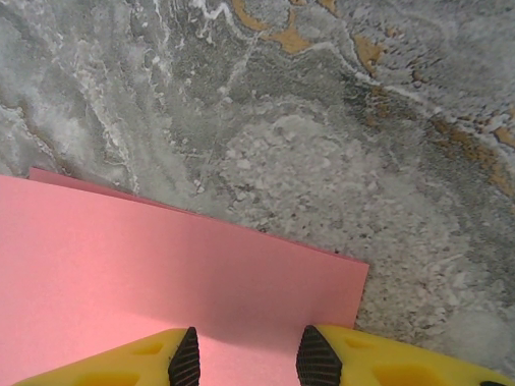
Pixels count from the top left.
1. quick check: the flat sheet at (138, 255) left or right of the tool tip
left
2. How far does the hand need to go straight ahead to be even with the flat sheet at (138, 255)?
about 1.7cm
